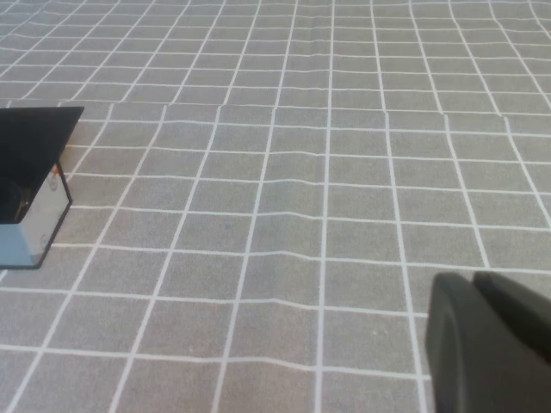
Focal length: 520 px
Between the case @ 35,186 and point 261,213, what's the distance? 0.146 m
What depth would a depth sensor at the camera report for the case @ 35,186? 0.328 m
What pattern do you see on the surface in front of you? The grey surface is covered by a grid of thin white lines.
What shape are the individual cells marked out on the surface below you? Roughly square or rectangular
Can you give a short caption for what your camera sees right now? A box-like object with a black top sits at the left edge of a grey, white-lined surface, with a blurry dark shape at the lower right.
